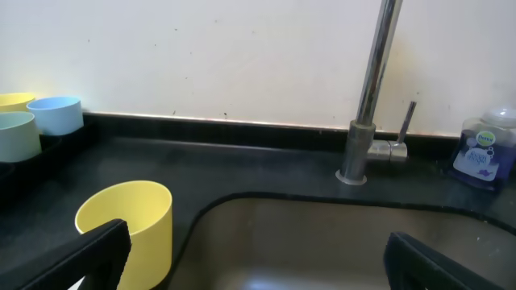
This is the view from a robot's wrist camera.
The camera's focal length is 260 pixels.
| the yellow cup at <135, 201> L/R of the gripper | Left |
| fingertip-to-black tray at <24, 173> lateral offset | Left 327 millimetres |
| jaw tips to the yellow cup at <135, 201> forward along the gripper's axis | 129 millimetres |
